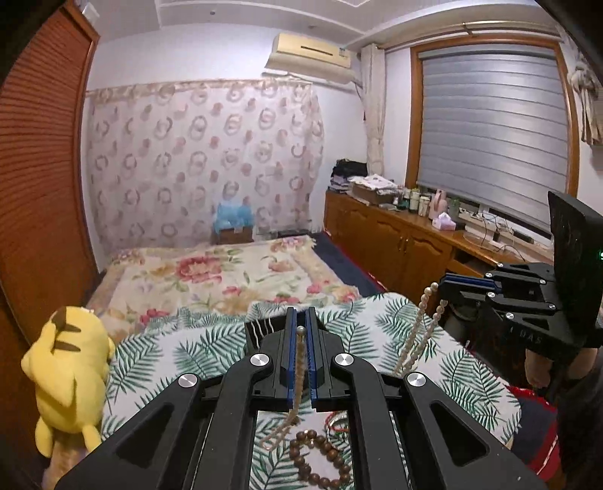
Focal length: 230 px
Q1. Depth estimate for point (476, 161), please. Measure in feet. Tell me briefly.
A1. That's 4.2 feet.

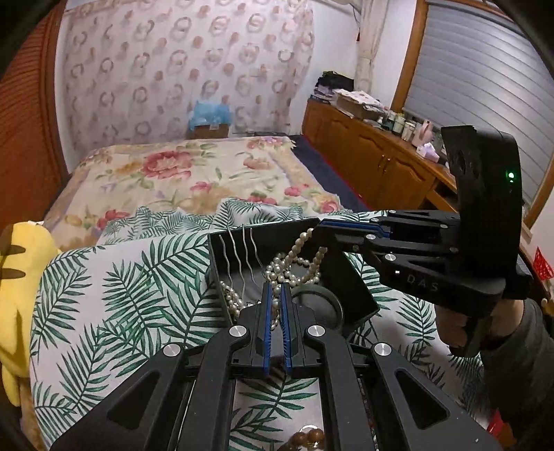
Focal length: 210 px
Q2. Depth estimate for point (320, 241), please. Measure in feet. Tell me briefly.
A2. That's 0.5 feet.

